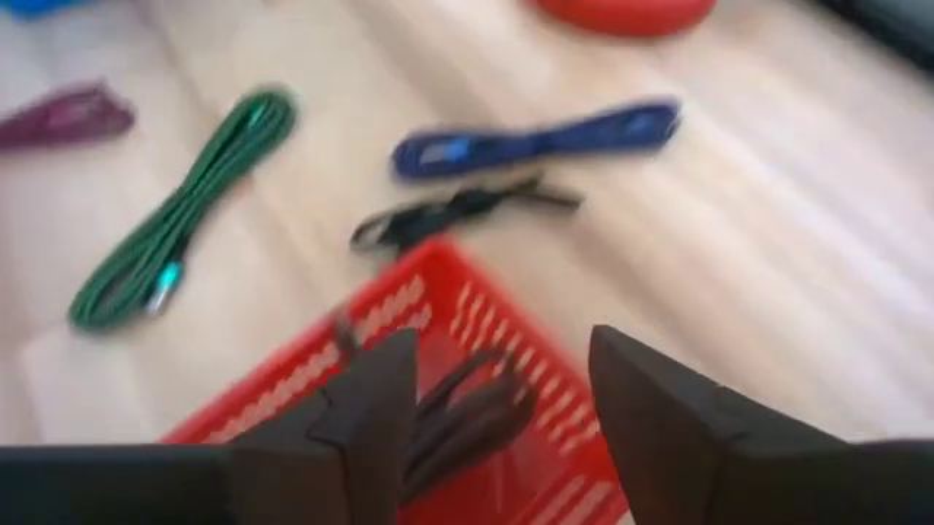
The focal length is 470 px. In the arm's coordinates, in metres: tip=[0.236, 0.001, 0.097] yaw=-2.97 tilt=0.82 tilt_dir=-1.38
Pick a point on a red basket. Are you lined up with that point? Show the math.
Red basket: pixel (543, 483)
Spot straight below the gripper: (497, 403)
Offset right in the picture ≈ 0.020 m
Offset up in the picture ≈ -0.027 m
Picture right, in the arm's axes = (cos(yaw), sin(yaw)) = (cos(-2.97), sin(-2.97)) = (-0.985, -0.171)
Picture up, in the arm's axes = (-sin(yaw), cos(yaw)) = (0.171, -0.985)
Move = offset right × picture right + offset up × picture up = 0.020 × (-0.985, -0.171) + (-0.027) × (0.171, -0.985) = (-0.024, 0.023) m
Goal = tip + move = (0.236, 0.001) + (-0.024, 0.023) = (0.212, 0.024) m
Distance to move = √((-0.024)² + 0.023²) = 0.033 m
Lined up (within 0.02 m)? 0.033 ≥ 0.02, so no
